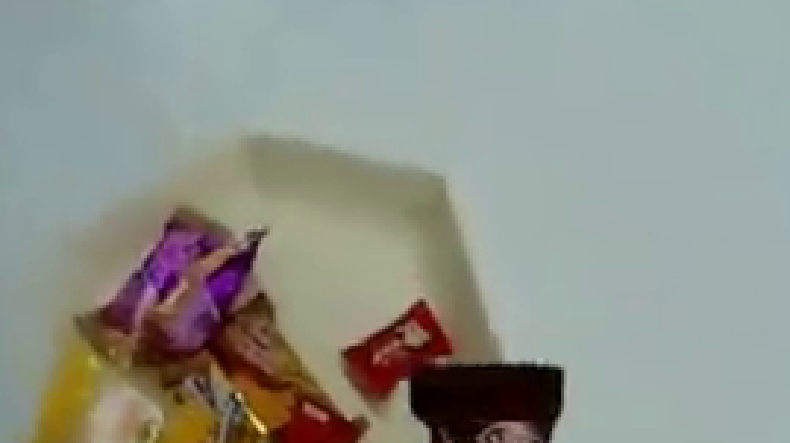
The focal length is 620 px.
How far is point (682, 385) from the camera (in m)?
0.275
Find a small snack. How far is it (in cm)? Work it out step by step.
Position in the image: (412, 341)
Edge pixels: (352, 382), (438, 326)
Size in the image = √((438 - 352)² + (382 - 326)²) = 103 px
True size ≈ 4.4 cm
Distance from the camera = focal length × true size / size in the image = 620 × 4.4 / 103 = 26.5 cm
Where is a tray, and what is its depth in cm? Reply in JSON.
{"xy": [365, 242], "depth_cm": 30.5}
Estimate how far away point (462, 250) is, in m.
0.272
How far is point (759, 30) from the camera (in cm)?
49.9
